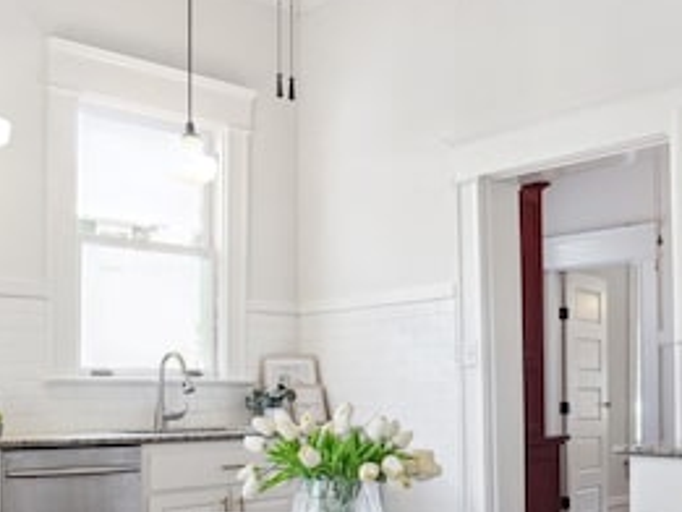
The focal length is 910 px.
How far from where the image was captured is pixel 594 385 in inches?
273

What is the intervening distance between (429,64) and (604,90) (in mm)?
1008

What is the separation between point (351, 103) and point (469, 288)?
1342 mm

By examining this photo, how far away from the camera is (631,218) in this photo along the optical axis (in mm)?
6811

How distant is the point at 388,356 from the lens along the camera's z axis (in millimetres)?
4671

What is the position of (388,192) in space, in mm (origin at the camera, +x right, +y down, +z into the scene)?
(227, -315, 4811)

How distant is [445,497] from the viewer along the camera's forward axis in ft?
14.2

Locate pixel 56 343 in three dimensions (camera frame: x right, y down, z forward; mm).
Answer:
(-1343, 410, 4136)

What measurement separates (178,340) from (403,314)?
118 centimetres

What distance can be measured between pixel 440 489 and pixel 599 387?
302 centimetres

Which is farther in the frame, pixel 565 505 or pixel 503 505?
pixel 565 505

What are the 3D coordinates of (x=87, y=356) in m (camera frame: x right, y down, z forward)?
(-1.25, 0.49, 4.32)

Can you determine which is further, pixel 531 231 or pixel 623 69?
pixel 531 231

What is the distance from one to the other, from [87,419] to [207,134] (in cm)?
169

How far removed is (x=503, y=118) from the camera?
4.31 meters

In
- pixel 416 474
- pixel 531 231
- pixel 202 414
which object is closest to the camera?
pixel 416 474

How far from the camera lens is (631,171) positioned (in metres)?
6.86

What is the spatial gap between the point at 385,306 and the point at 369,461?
9.79ft

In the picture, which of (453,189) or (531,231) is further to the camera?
(531,231)

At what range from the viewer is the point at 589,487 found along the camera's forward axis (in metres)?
6.73

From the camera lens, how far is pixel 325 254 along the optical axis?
5105 millimetres

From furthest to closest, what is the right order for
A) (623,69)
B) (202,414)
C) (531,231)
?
1. (531,231)
2. (202,414)
3. (623,69)

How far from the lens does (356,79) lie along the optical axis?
5.07 metres
